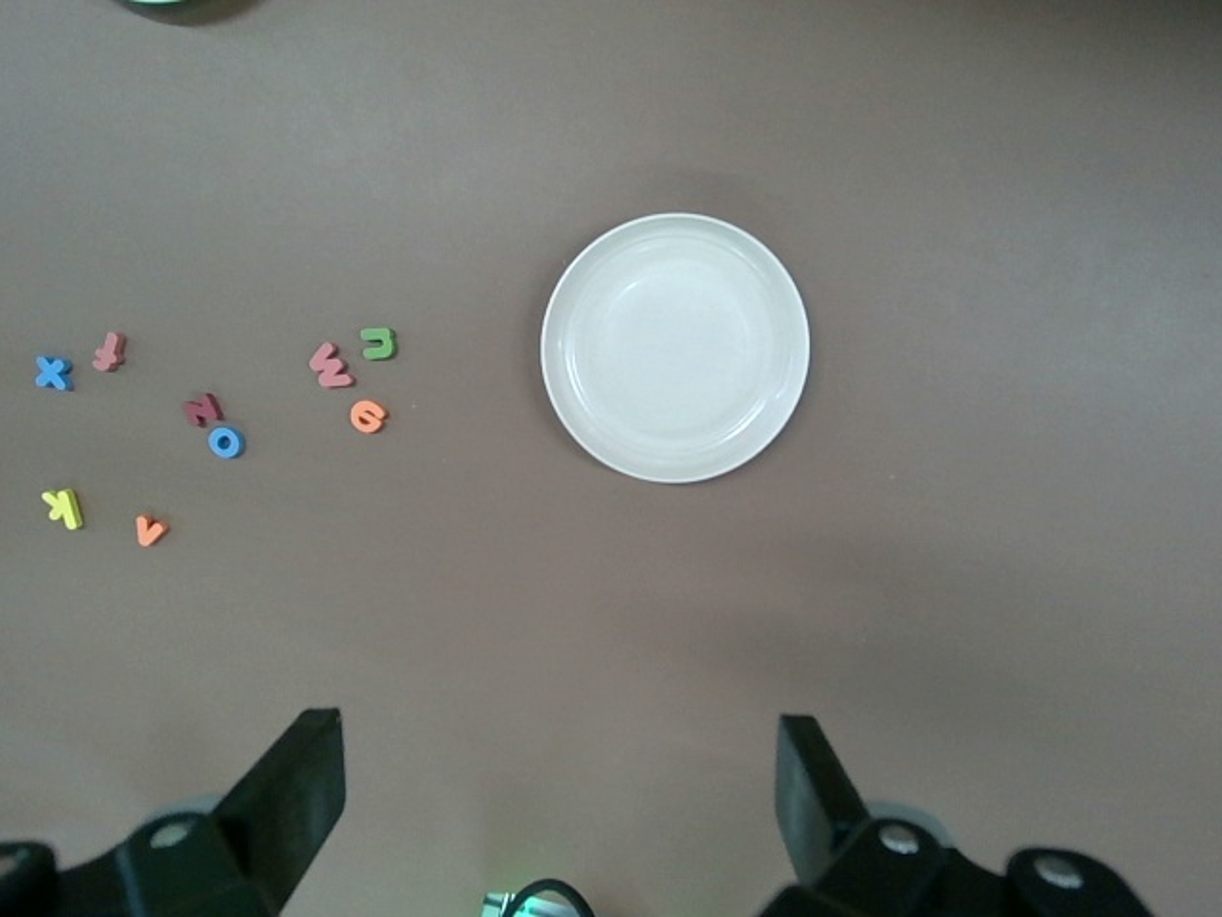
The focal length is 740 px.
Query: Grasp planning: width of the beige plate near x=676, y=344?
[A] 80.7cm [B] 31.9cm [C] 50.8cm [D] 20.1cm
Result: [D] 20.1cm
